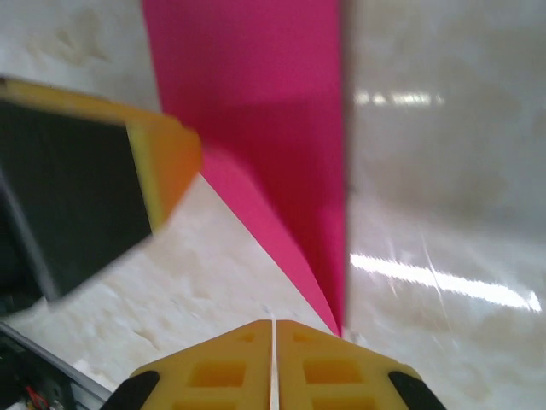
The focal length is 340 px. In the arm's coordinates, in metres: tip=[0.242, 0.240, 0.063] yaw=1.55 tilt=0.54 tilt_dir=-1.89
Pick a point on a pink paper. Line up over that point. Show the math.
Pink paper: pixel (247, 70)
Spot straight below the gripper: (342, 256)
Gap right in the picture ≈ -0.044 m
Gap up in the picture ≈ 0.075 m
Picture right, in the arm's axes = (cos(yaw), sin(yaw)) = (cos(1.55), sin(1.55)) = (0.021, 1.000)
Picture up, in the arm's axes = (-sin(yaw), cos(yaw)) = (-1.000, 0.021)
Move = gap right × picture right + gap up × picture up = -0.044 × (0.021, 1.000) + 0.075 × (-1.000, 0.021) = (-0.076, -0.042) m
New position = tip + move = (0.242, 0.240) + (-0.076, -0.042) = (0.166, 0.198) m
Length of the move = √((-0.076)² + (-0.042)²) = 0.087 m
Lined up already (within 0.02 m)? 0.087 ≥ 0.02, so no
